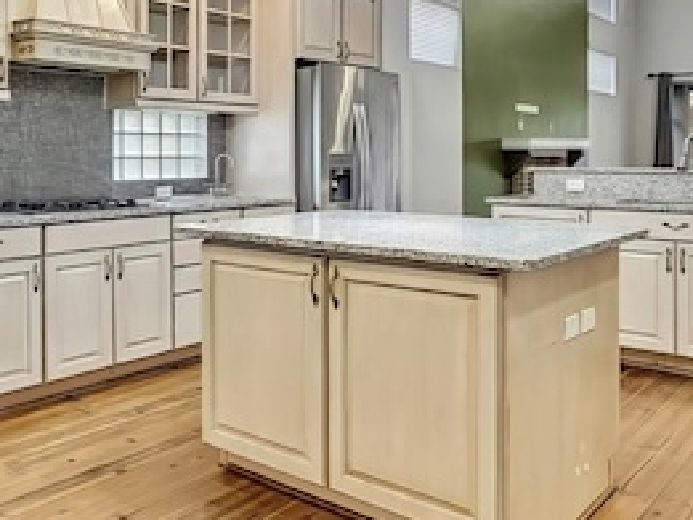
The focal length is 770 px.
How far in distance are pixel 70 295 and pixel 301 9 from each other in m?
2.39

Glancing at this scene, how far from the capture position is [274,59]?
4.98 meters

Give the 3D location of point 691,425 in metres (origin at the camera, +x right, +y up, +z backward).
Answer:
(1.53, -0.71, -3.64)

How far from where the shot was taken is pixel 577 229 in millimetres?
2719

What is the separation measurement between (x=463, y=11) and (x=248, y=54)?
2.68 meters

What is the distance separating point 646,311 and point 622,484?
1.61 metres

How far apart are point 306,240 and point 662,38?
8.38 m

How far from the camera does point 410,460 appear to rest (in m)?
2.42

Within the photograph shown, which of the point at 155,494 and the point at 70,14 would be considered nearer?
the point at 155,494

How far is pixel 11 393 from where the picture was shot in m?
3.67

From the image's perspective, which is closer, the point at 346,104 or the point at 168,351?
the point at 168,351

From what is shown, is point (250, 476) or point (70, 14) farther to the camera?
point (70, 14)

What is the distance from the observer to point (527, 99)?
8785mm

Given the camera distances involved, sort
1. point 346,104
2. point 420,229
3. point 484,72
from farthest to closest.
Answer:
point 484,72 > point 346,104 > point 420,229

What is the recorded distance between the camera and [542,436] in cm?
238

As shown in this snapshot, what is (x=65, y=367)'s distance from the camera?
3.80 metres

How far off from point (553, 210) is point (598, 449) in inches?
88.2

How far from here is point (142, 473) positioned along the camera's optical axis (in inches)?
120

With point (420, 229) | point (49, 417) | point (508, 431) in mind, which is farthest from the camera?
point (49, 417)

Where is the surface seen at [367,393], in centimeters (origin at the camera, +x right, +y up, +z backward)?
(6, -40, -248)

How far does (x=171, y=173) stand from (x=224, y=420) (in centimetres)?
248

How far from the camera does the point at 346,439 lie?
8.44ft

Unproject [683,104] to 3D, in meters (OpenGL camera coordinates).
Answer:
(4.16, 1.95, -9.52)
